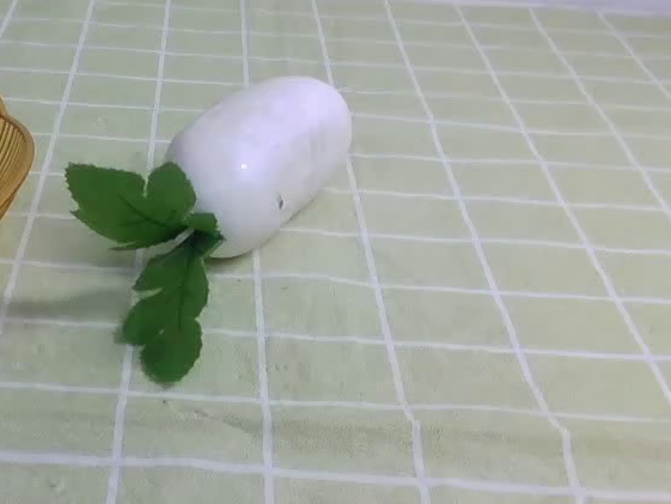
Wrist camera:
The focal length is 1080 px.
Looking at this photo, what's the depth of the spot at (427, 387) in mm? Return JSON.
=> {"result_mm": 384}
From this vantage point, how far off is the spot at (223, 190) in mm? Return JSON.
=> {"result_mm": 406}
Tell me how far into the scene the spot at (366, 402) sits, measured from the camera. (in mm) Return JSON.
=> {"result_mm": 371}
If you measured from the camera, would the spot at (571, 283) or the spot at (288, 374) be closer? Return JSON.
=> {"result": "spot at (288, 374)"}
